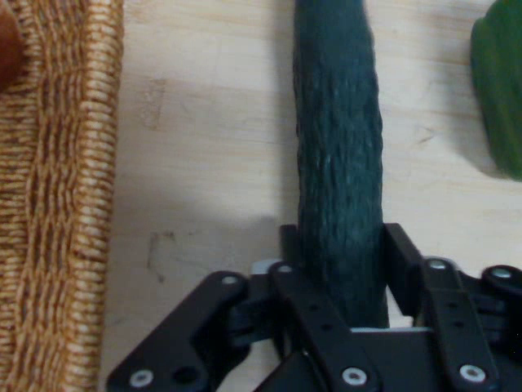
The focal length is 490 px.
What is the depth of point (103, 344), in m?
0.207
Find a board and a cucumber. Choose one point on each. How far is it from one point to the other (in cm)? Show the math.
Board: at (213, 163), depth ≈ 22.2 cm
Cucumber: at (338, 188), depth ≈ 17.9 cm
Offset in the image plane ≈ 5.1 cm
Depth offset = 22.2 − 17.9 = 4.3 cm
Distance = √(offset in the image plane² + depth offset²) = √(5.1² + 4.3²) = 6.7 cm
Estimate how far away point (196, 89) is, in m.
0.225
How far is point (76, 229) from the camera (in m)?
0.138
